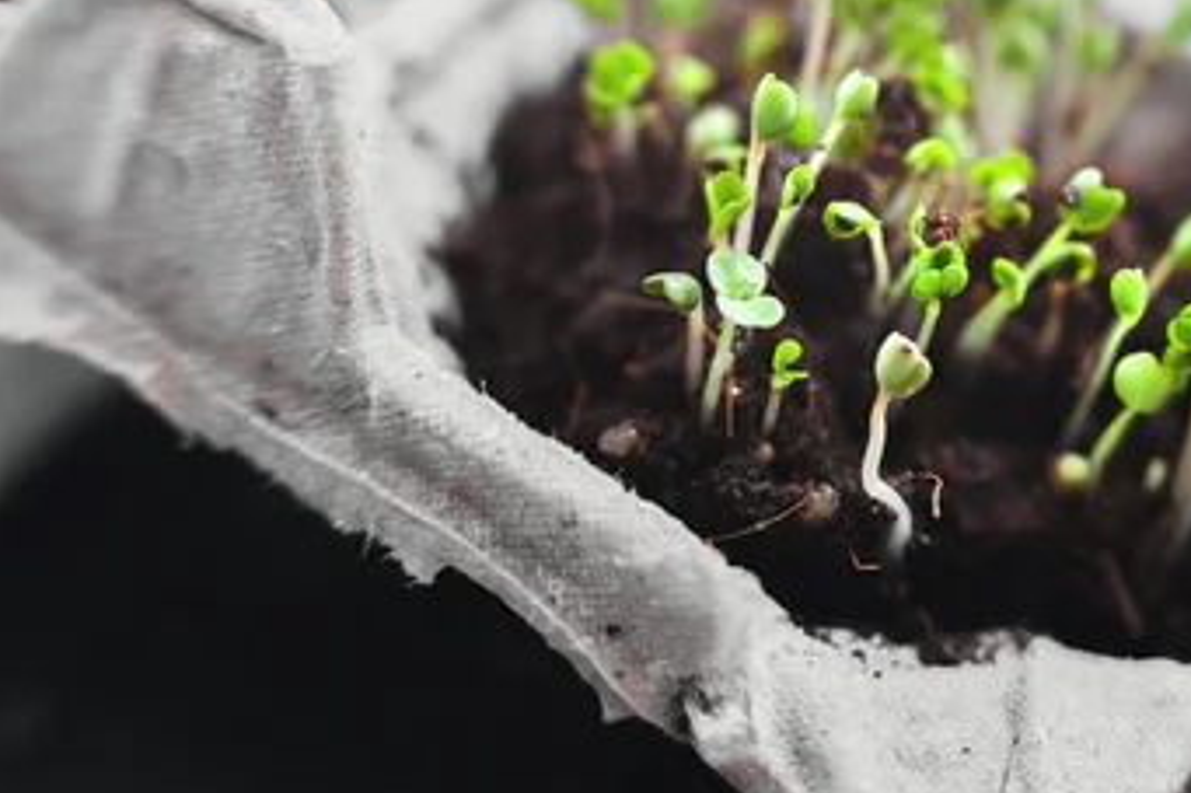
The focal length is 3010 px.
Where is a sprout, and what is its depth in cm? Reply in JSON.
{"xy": [892, 389], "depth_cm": 14.5}
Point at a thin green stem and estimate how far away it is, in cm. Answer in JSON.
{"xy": [885, 487], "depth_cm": 14.7}
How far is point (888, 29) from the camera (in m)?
0.163
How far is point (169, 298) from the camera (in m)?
0.152
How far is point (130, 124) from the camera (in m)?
0.149
